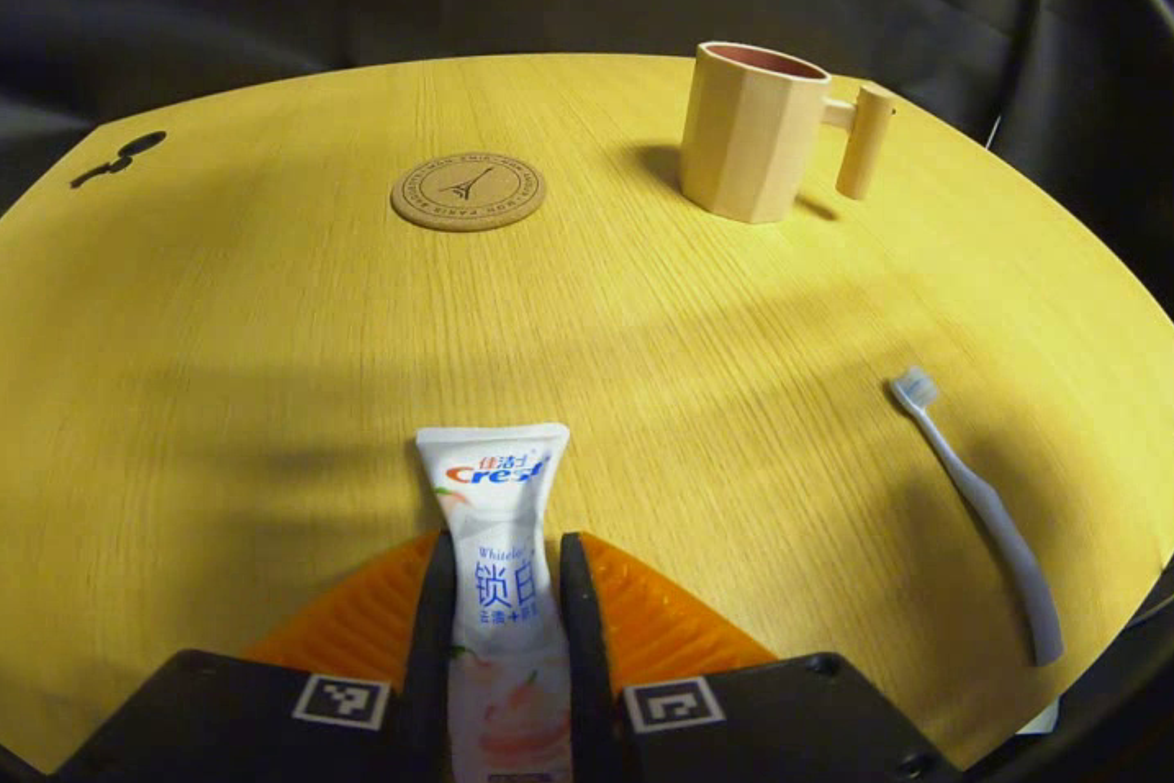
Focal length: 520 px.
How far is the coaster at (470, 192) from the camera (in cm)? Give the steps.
True size ≈ 9.2 cm
Opposite edges: (392, 191), (542, 191)
Apparent size = 542 − 392 = 150 px
Depth = focal length × true size / apparent size = 520 × 9.2 / 150 = 31.9 cm
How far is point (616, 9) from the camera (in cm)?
49.2
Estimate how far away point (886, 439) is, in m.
0.171
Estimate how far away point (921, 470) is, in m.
0.158
